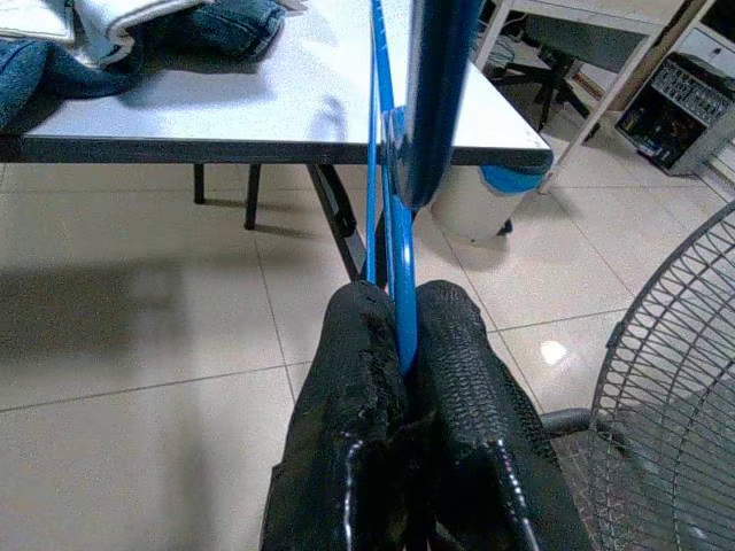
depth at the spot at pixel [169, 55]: 11.7 inches.
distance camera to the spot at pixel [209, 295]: 39.4 inches.
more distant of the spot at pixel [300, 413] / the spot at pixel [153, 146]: The spot at pixel [153, 146].
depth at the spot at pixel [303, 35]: 14.1 inches.
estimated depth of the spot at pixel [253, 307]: 39.7 inches.
